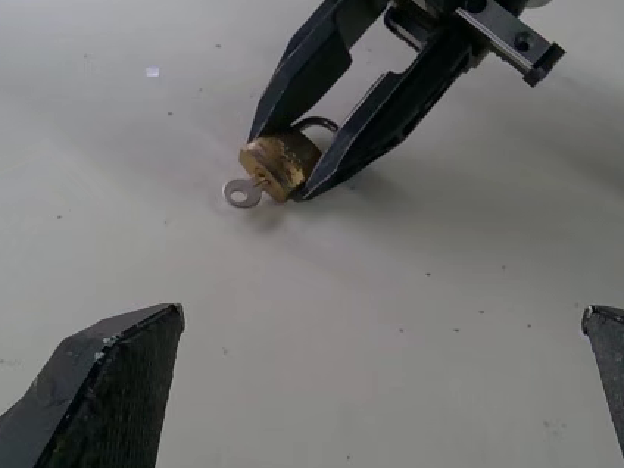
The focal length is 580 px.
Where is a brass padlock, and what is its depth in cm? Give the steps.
Location: (280, 162)
Opposite edges: (249, 144), (307, 177)
Size in pixels = √((307 - 249)² + (177 - 144)²) = 67 px
Real size ≈ 2.3 cm
Depth = focal length · real size / size in pixels = 580 · 2.3 / 67 = 19.9 cm
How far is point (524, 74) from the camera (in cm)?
18.0
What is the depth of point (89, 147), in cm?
20.7
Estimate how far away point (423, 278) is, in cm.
19.9
